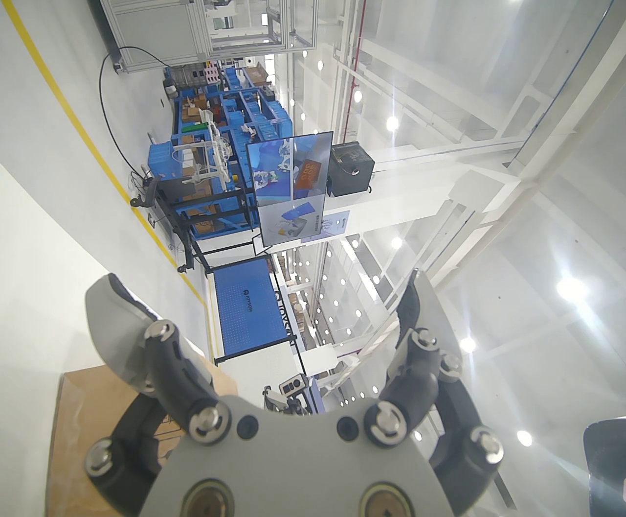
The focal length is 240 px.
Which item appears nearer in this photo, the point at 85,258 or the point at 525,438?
the point at 85,258

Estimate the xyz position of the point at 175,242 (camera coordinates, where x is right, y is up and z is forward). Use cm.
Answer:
(-147.2, 23.7, 274.8)

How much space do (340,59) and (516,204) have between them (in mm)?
4678

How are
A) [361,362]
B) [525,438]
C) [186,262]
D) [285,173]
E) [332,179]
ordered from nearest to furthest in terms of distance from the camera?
[285,173], [186,262], [332,179], [525,438], [361,362]

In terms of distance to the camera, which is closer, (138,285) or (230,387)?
(230,387)

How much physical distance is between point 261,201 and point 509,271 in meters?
4.69

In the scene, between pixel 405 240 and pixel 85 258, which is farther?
pixel 405 240

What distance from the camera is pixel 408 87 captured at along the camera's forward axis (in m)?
4.34

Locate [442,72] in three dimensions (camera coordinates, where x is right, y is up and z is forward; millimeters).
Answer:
(2535, 3355, 3897)

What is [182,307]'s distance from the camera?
2501 mm

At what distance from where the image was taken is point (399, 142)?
463.2cm

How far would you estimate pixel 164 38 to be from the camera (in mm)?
1967

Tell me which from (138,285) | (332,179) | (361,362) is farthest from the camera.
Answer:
(361,362)

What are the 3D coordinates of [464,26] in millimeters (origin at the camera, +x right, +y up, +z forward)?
(2643, 3766, 3346)

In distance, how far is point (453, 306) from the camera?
17.040 feet

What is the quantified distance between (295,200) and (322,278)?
16.221ft

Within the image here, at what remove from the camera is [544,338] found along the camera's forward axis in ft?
12.14

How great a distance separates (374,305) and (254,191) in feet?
17.93

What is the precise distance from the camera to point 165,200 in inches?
86.03

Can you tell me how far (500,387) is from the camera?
14.190ft

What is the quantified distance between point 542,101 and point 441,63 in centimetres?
173.4

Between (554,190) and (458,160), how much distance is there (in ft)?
5.75

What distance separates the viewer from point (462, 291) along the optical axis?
496.3cm
